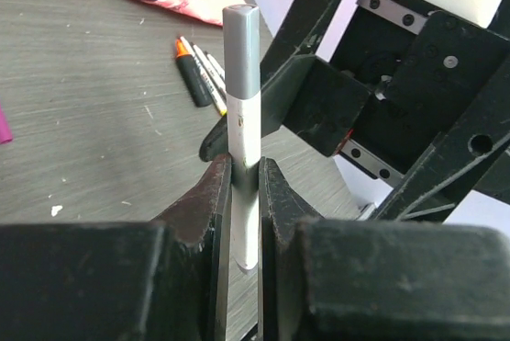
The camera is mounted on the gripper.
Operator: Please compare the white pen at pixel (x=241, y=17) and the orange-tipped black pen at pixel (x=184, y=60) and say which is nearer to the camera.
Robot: The white pen is in front.
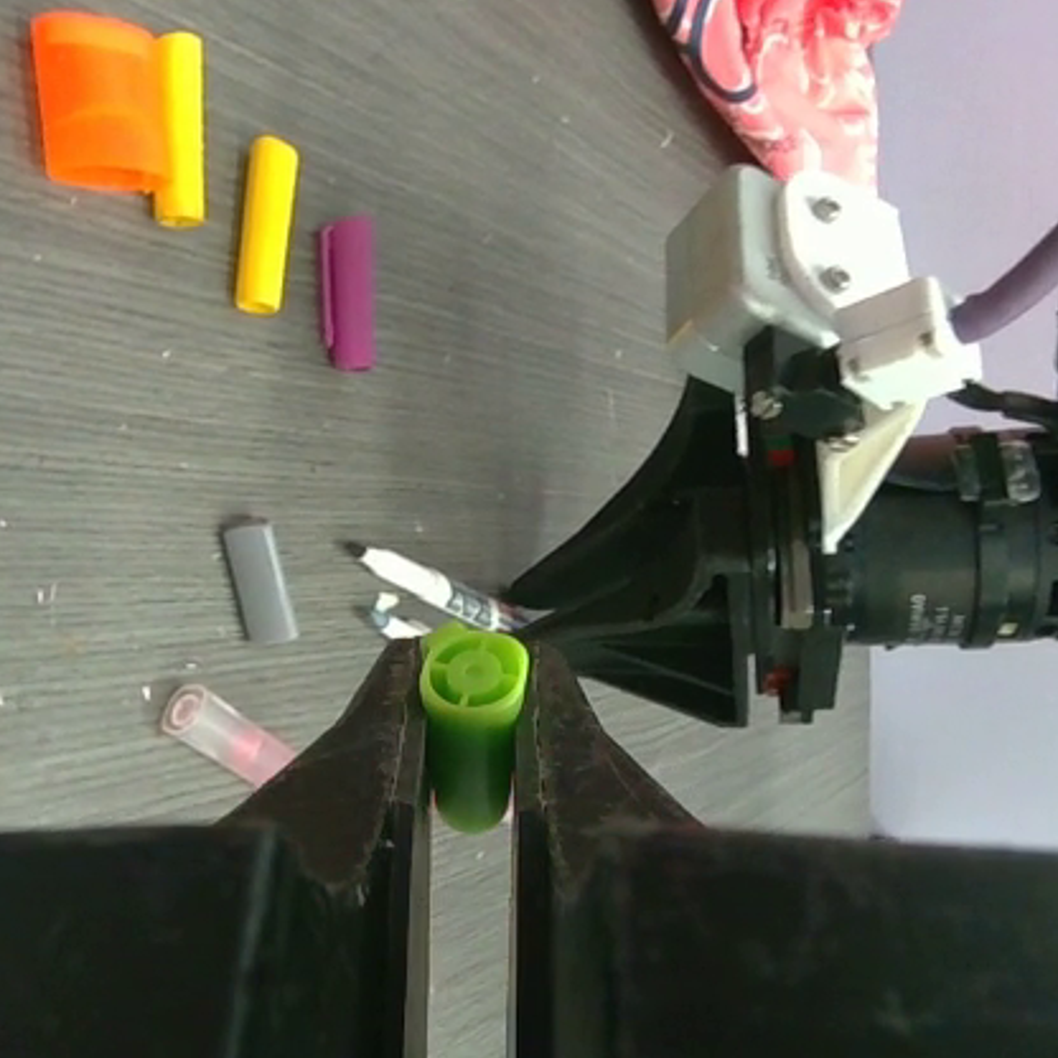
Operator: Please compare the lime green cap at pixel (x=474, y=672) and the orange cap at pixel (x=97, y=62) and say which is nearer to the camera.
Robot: The lime green cap is in front.
